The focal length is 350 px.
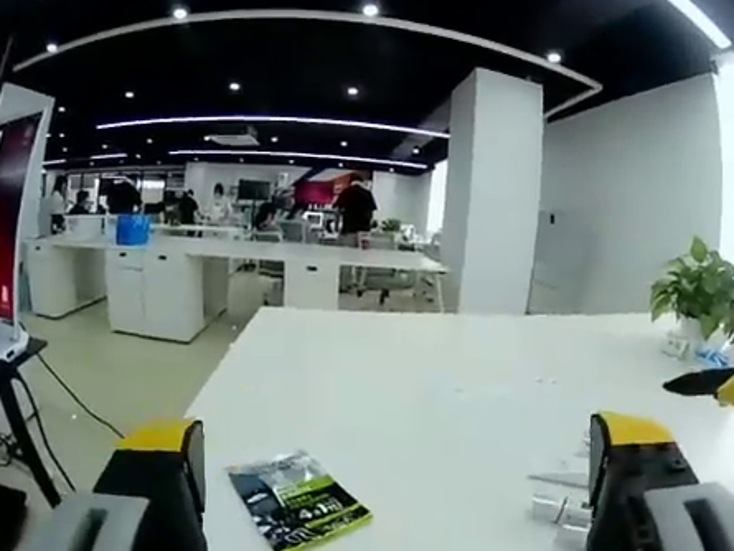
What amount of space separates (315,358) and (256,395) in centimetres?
21.1

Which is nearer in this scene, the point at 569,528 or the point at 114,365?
the point at 569,528

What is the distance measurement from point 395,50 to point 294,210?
2630 mm

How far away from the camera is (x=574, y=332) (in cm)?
102.5

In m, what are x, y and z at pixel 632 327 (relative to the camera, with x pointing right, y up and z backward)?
(1.046, -0.219, -1.078)

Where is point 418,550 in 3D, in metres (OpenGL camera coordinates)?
(0.045, -0.279, -0.270)

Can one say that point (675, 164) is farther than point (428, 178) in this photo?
No

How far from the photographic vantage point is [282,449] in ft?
1.42

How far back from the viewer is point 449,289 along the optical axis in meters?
3.05

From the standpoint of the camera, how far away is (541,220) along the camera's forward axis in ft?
11.85

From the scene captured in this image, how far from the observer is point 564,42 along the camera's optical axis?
2.03 metres

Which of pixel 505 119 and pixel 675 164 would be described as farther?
pixel 505 119

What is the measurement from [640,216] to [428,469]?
294.2cm

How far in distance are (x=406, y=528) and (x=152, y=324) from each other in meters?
2.69

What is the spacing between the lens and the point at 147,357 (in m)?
2.09

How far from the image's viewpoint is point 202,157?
515.1cm

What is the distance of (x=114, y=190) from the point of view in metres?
4.15
